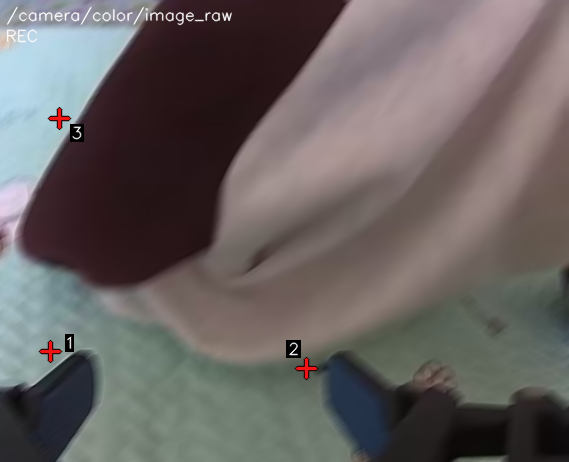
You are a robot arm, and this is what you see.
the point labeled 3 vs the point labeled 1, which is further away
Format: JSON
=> {"result": "point labeled 3"}
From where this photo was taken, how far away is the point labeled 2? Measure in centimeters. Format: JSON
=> {"result_cm": 37.5}
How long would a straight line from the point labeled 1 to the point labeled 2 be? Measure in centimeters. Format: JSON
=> {"result_cm": 18.4}
